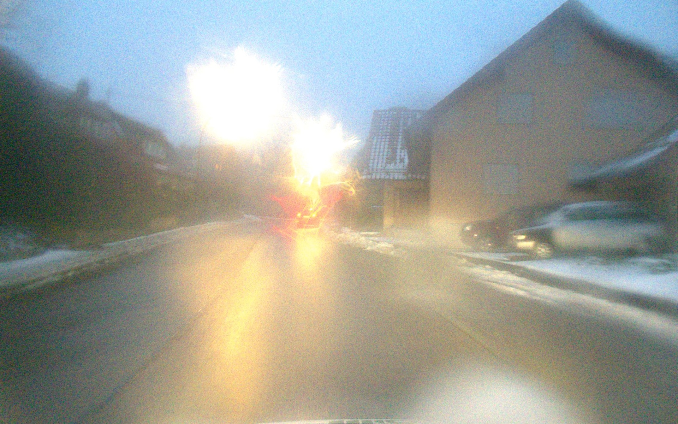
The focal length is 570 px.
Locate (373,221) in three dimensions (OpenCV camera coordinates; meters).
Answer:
(1.83, 0.79, 36.69)

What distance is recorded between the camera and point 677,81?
21.5 metres

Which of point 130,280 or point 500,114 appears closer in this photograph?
point 130,280

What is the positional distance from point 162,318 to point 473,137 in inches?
693

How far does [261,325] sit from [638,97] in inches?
801

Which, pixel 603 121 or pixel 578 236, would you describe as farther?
pixel 603 121

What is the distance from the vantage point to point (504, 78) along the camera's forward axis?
75.9ft

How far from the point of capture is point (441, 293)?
10.9m

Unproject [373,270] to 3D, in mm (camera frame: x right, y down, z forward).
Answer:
(743, 1557, 14939)

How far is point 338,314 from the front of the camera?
8462 mm

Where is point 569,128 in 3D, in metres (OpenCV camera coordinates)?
(8.98, -3.04, 22.75)

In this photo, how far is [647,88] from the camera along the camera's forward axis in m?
22.5

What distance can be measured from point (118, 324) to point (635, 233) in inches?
591

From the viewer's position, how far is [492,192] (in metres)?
23.0

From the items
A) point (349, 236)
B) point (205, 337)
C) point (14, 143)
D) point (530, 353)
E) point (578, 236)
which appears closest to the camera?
point (530, 353)

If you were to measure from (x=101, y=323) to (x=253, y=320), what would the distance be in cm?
204

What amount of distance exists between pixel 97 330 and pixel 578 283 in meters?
9.18

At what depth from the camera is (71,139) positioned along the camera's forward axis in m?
15.7

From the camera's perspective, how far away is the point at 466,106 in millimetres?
23349

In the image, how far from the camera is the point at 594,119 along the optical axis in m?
22.6

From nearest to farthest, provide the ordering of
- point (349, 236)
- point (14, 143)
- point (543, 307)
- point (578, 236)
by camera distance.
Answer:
point (543, 307) → point (14, 143) → point (578, 236) → point (349, 236)

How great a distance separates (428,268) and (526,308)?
22.5ft

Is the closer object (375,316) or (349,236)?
(375,316)
